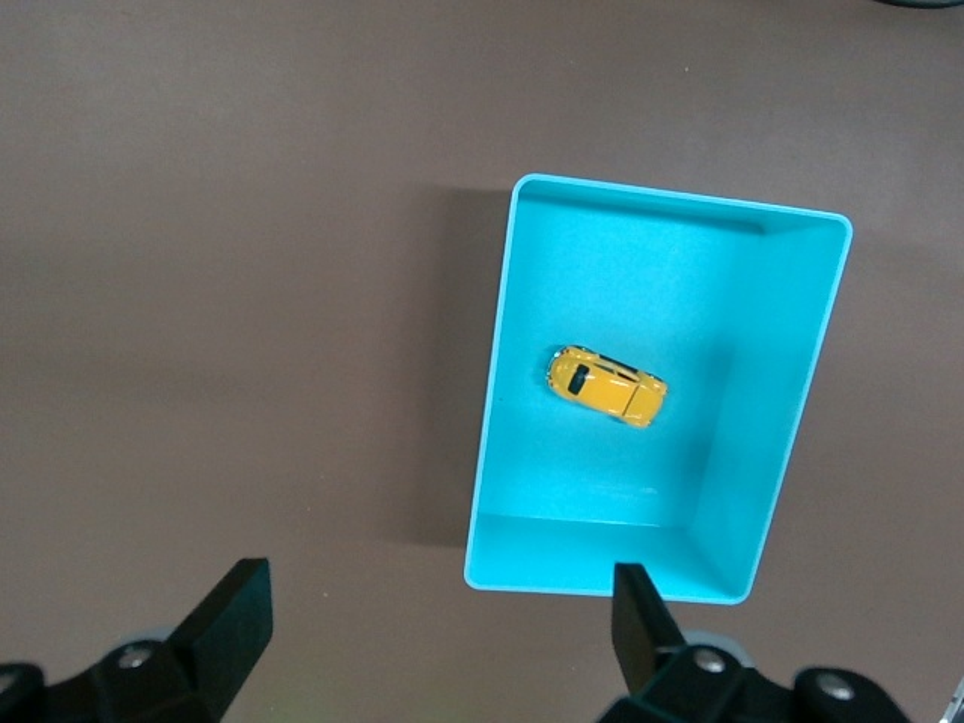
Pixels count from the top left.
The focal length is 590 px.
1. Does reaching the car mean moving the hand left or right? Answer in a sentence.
From the hand's current position, the car is to the right.
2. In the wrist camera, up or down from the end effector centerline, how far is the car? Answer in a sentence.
In the wrist view, the vertical jog that puts the tool tip in line with the car is 1.0cm up.
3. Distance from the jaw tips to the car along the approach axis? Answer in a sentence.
The approach-axis offset between the TCP and the car is 33.2cm.
